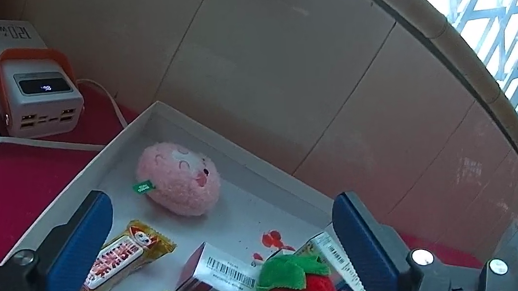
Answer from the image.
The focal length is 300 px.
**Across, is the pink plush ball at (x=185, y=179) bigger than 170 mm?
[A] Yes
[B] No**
B

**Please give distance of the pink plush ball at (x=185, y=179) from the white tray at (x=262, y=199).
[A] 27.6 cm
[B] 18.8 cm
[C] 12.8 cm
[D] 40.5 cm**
C

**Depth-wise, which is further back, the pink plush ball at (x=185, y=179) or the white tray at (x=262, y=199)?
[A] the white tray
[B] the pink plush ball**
A

